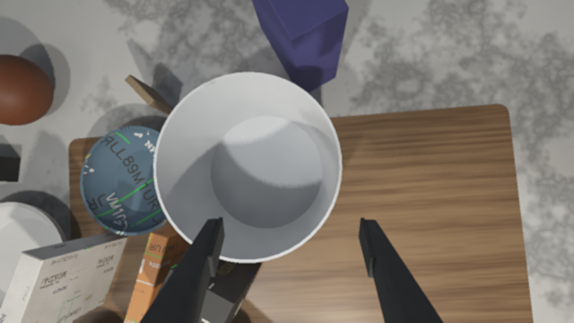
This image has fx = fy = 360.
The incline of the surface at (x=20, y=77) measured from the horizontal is 51°.
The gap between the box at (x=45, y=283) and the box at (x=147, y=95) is 12.8 centimetres.
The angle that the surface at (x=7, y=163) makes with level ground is 90°.
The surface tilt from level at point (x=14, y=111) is 63°.
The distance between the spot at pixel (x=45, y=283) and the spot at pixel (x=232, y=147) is 18.1 centimetres.
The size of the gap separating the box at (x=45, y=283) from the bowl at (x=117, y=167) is 0.8 centimetres.
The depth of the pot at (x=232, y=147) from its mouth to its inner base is 10.1 centimetres.
